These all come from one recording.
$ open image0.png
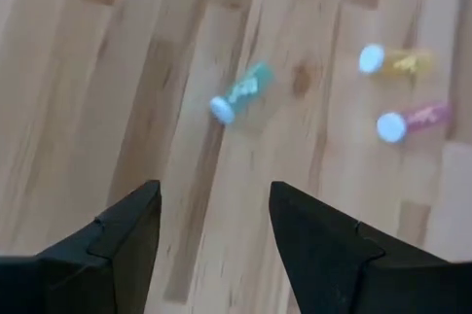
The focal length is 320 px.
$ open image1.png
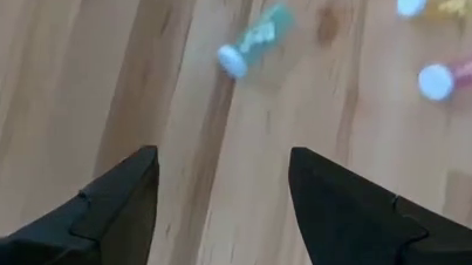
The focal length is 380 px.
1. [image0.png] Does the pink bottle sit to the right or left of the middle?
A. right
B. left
A
